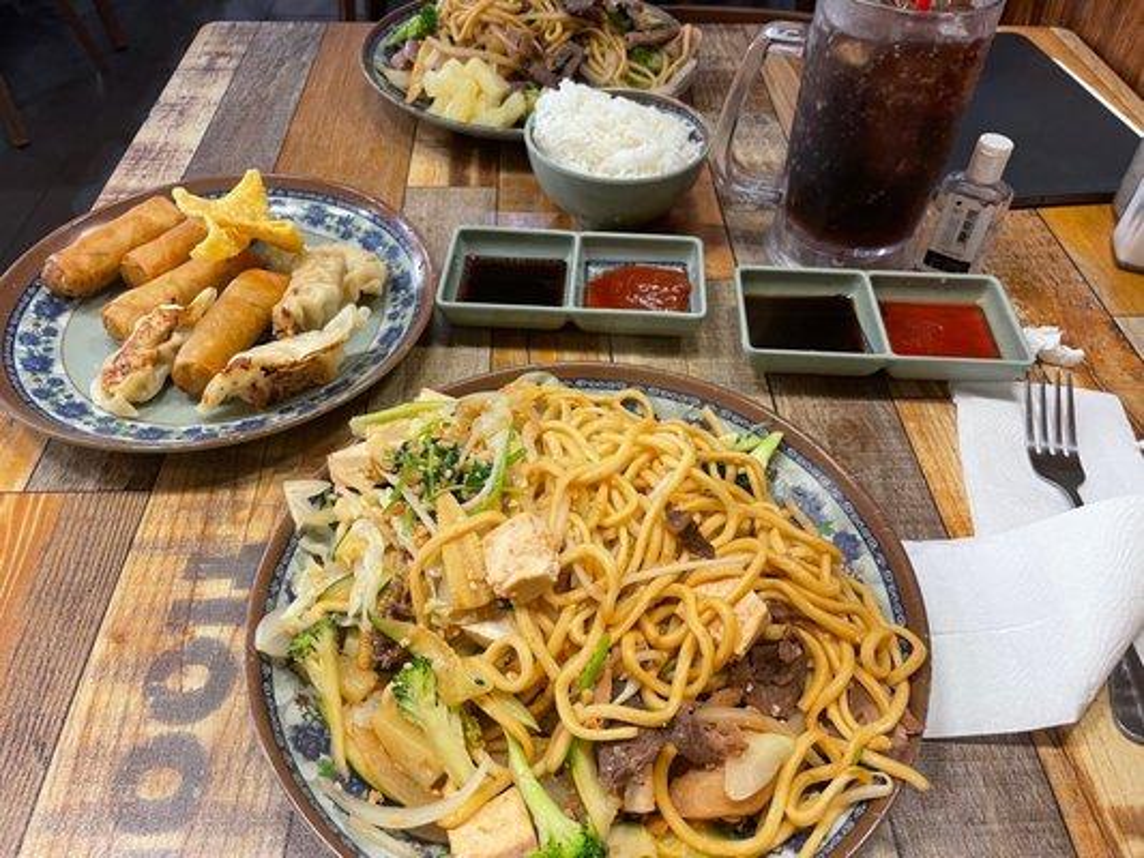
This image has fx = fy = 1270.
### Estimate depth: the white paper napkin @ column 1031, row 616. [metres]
It's roughly 0.541 metres from the lens.

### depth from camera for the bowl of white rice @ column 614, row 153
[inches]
Roughly 28.9 inches.

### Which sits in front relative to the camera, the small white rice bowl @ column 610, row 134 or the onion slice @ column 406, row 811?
The onion slice is in front.

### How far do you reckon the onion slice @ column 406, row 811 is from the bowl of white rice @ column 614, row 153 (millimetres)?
Roughly 409 millimetres.

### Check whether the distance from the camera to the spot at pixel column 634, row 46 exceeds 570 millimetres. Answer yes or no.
yes

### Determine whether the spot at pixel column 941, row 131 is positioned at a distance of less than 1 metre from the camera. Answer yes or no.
yes

